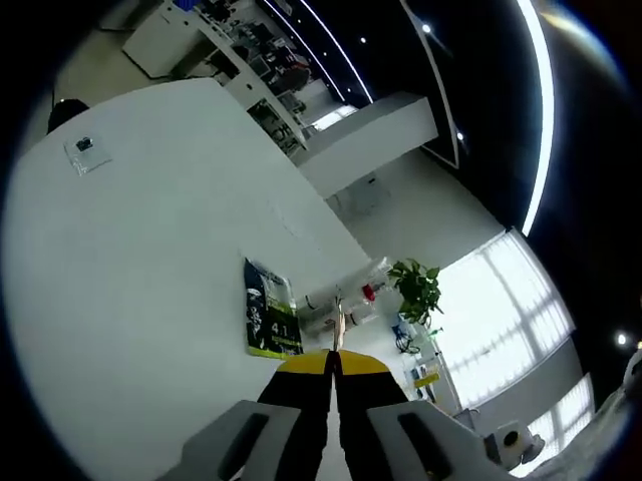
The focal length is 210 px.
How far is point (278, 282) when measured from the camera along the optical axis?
354 millimetres

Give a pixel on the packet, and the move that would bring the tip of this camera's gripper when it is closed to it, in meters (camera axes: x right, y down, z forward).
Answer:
(266,310), offset (-0.090, 0.030, 0.161)

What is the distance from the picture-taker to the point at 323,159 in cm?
261.0

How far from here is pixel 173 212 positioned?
207mm

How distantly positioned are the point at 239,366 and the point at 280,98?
402.7 cm

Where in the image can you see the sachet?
(339,323)

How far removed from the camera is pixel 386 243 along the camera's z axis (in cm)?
292.6

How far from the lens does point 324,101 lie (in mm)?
4798

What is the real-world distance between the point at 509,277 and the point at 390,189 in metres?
2.263

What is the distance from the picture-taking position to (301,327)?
0.341 m

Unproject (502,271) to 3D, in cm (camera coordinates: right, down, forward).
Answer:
(213.8, 21.8, 201.3)

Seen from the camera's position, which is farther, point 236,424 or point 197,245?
point 197,245

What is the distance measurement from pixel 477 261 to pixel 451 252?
0.383 metres

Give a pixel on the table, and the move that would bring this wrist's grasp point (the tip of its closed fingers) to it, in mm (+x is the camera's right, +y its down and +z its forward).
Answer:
(149,280), offset (-170, -25, 22)

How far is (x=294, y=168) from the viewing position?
93.3cm

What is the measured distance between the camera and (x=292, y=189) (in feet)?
2.381

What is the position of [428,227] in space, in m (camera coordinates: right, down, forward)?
(1.359, -0.357, 2.718)

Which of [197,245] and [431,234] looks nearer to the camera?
[197,245]

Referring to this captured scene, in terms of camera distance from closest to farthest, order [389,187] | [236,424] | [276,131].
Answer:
[236,424]
[389,187]
[276,131]

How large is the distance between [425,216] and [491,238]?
1.014m
